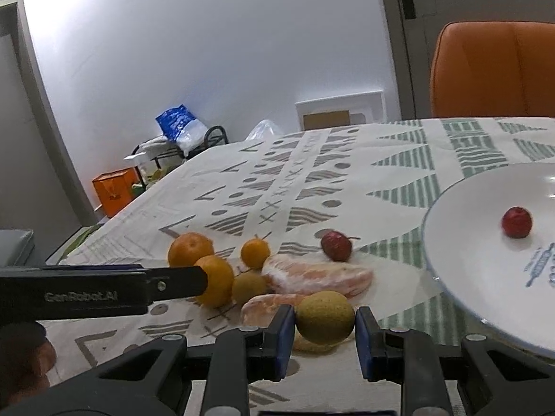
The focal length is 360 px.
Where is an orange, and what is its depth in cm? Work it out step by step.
Location: (218, 272)
Opposite edges: (214, 255), (215, 306)
Size in the image = sqrt((215 - 214)^2 + (306 - 255)^2) = 51 px
Actual size ≈ 3.8 cm
Depth = focal length * actual size / size in the image = 360 * 3.8 / 51 = 26.8 cm
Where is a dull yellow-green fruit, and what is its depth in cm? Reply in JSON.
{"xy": [323, 314], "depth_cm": 12.9}
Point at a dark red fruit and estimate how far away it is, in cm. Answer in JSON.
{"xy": [516, 222], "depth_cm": 23.8}
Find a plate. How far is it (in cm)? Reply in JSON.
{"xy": [526, 289], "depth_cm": 20.1}
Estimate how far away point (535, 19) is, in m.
1.22
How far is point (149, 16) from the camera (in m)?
1.61
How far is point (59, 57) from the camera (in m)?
1.86
